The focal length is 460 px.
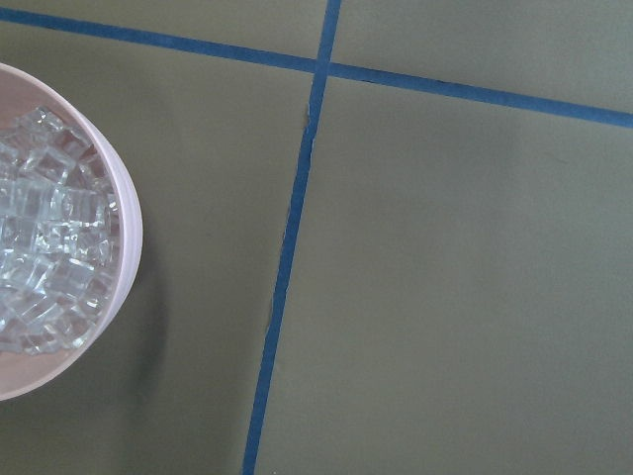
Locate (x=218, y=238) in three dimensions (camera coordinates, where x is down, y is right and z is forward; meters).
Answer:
(0.002, -0.077, 0.351)

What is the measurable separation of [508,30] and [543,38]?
0.026 meters

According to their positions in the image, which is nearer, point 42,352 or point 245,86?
point 42,352

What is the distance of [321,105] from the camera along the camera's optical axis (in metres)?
0.344

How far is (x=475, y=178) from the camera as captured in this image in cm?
34.1

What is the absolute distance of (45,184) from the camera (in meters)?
0.300

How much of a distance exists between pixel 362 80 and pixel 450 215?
0.395 feet

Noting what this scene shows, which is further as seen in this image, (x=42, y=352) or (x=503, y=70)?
(x=503, y=70)

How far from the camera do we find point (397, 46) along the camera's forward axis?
34.0cm

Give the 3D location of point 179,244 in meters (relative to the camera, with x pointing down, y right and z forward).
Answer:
(0.007, -0.107, 0.353)

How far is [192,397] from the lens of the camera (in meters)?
0.357

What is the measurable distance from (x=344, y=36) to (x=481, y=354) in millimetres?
261

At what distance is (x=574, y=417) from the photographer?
0.345 m

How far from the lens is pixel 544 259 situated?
0.341 m

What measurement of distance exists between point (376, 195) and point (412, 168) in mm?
34

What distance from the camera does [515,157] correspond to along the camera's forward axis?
1.113ft

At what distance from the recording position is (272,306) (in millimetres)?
352

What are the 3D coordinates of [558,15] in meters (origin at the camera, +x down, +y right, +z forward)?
(-0.162, 0.176, 0.334)

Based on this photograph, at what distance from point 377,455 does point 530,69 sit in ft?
1.026

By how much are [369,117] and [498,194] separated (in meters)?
0.112
